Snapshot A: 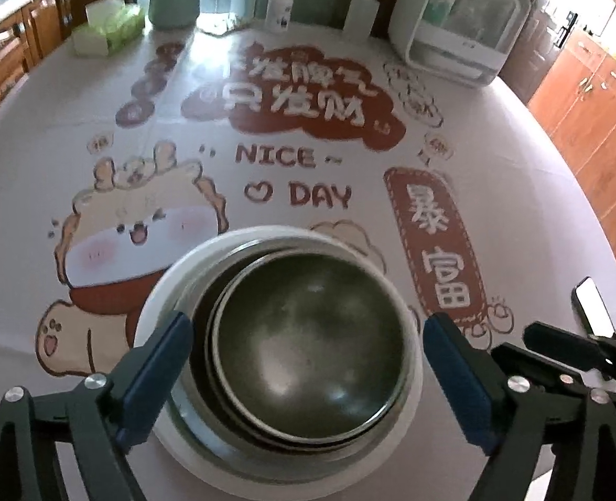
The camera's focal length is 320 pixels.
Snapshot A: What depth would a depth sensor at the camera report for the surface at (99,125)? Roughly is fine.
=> Approx. 13 inches.
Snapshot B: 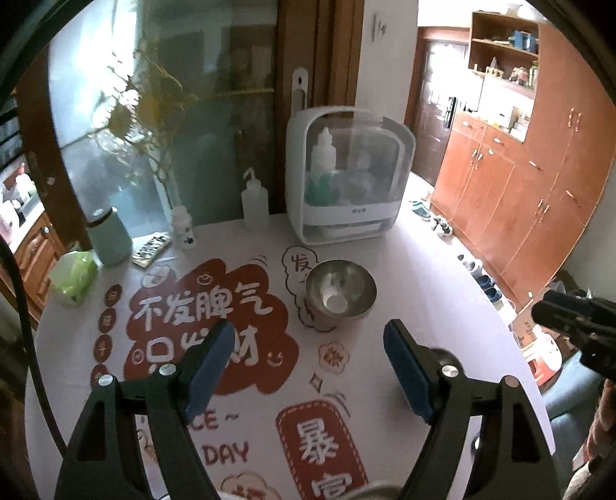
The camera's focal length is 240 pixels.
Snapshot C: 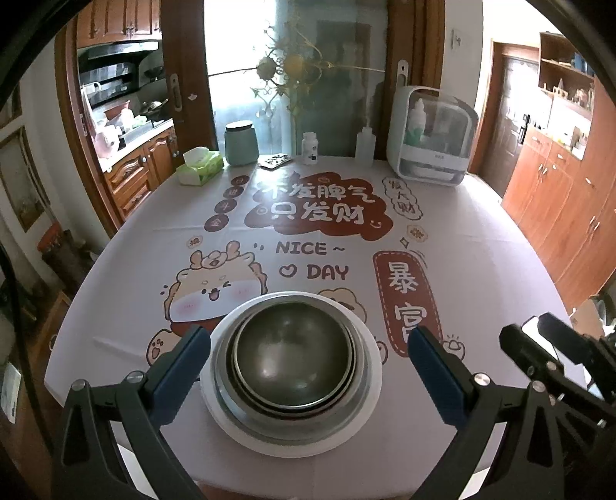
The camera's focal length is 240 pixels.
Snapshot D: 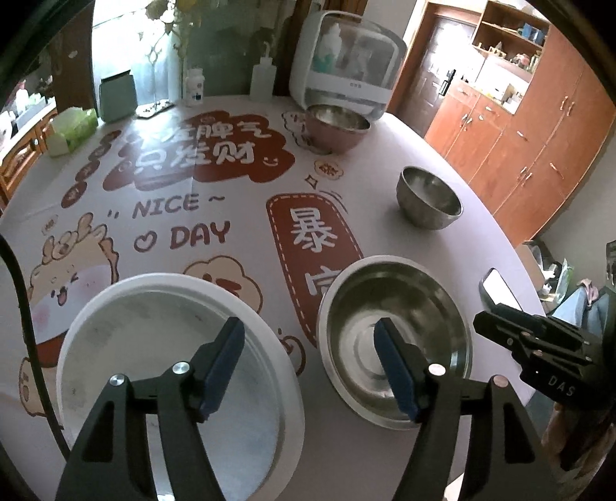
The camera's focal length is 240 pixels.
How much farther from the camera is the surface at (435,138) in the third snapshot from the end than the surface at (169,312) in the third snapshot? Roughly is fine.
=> 76 inches.
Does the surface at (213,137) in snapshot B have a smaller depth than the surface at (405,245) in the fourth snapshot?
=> No.
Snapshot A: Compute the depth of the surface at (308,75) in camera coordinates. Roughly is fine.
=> Approx. 19 inches.
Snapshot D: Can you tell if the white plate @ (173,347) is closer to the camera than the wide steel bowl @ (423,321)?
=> Yes.
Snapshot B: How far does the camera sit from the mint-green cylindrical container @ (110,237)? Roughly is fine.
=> Approx. 17 inches.
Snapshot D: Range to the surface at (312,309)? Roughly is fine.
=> Approx. 9 inches.
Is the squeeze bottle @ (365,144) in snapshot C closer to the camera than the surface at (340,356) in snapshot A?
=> No.
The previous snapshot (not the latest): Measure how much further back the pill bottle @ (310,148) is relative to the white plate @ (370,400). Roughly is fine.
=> Approx. 17 inches.
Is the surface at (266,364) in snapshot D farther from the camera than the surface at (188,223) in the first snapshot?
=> No.
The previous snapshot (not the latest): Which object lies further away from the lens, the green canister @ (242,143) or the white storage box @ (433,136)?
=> The green canister.
